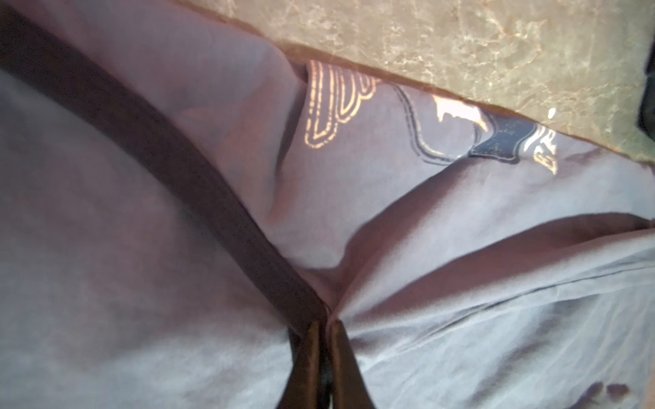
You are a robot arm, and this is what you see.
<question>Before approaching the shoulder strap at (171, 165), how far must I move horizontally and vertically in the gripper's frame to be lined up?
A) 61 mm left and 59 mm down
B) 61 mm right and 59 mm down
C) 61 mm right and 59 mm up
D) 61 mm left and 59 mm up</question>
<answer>D)</answer>
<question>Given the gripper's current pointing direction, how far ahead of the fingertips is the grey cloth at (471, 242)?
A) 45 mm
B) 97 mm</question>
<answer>A)</answer>
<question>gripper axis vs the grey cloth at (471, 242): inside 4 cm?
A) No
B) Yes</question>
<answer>A)</answer>
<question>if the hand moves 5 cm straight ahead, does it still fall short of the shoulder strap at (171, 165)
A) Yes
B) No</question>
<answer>B)</answer>
